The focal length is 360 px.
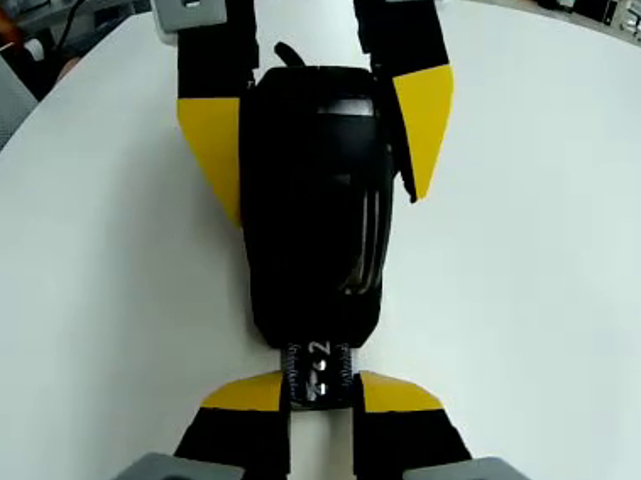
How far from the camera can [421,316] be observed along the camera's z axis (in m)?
0.146

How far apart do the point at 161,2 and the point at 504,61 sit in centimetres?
33.7

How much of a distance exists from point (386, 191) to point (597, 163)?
225mm

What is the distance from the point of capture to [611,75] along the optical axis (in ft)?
1.023

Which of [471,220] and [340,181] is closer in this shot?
[340,181]

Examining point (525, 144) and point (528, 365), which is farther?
point (525, 144)

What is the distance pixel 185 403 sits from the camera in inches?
4.90

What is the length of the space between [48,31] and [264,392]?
1790 mm

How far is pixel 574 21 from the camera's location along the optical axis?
267.0 centimetres

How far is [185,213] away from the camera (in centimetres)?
18.1

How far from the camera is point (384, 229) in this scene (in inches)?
3.91

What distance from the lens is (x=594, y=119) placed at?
0.242 m

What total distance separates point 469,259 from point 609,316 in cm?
8.7

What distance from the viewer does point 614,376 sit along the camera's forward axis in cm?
11.9

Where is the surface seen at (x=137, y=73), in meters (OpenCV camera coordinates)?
(-0.177, -0.155, 0.284)

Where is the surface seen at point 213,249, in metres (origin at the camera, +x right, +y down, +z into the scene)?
(-0.051, 0.005, 0.167)

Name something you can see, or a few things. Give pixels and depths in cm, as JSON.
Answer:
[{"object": "black tape measure", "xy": [317, 213], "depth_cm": 9.4}, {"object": "blade", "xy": [317, 374], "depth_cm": 11.7}]

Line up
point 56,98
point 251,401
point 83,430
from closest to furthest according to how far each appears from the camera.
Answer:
1. point 251,401
2. point 83,430
3. point 56,98
